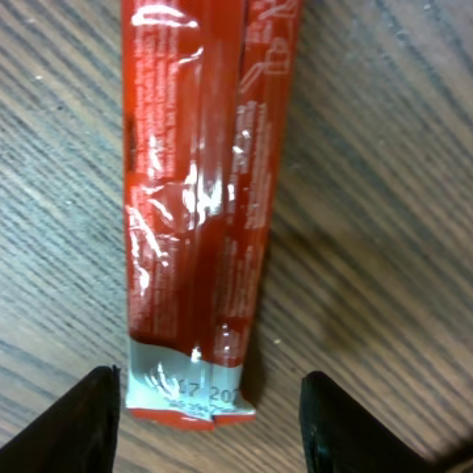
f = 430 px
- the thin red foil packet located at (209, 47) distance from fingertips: 7 centimetres
